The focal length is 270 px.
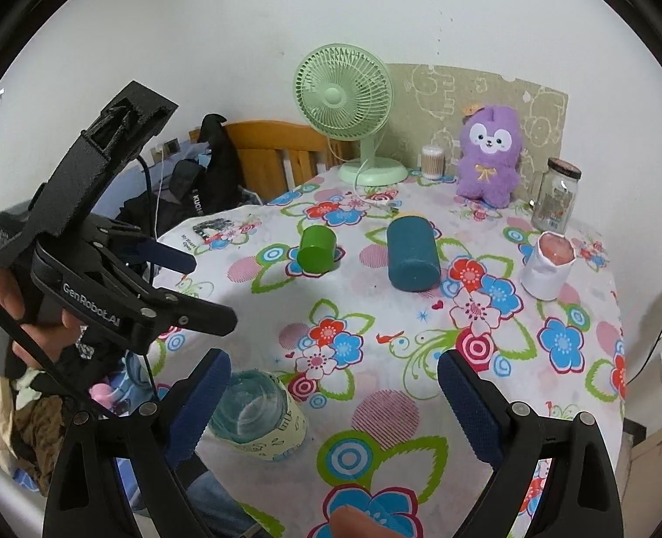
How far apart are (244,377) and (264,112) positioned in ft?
3.12

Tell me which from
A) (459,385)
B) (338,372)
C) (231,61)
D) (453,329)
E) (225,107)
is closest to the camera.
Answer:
(459,385)

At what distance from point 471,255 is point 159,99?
1.344ft

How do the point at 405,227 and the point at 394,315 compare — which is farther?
the point at 405,227

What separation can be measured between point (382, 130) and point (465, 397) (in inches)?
28.02

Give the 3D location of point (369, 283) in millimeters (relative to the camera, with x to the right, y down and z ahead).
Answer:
(50, 18, 344)

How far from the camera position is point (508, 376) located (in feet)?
0.71

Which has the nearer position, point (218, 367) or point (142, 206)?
point (218, 367)

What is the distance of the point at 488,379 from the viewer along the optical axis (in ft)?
0.72

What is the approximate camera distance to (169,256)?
0.667 feet

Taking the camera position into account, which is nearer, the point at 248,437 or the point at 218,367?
the point at 218,367

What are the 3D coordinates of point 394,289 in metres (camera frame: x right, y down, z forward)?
(0.080, 0.026, 0.331)

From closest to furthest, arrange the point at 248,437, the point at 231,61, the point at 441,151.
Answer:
1. the point at 248,437
2. the point at 441,151
3. the point at 231,61

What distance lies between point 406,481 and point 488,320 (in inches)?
7.92

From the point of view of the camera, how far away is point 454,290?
1.041 ft

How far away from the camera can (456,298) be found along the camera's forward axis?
0.31 meters

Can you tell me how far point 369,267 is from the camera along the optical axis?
0.37 m

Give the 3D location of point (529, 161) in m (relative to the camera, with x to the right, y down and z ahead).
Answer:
(0.445, -0.247, 0.446)

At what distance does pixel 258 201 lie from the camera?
1082mm

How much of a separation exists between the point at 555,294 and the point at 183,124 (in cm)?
164.3

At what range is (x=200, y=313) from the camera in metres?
0.13

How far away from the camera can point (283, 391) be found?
0.17m

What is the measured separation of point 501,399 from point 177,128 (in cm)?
160.3
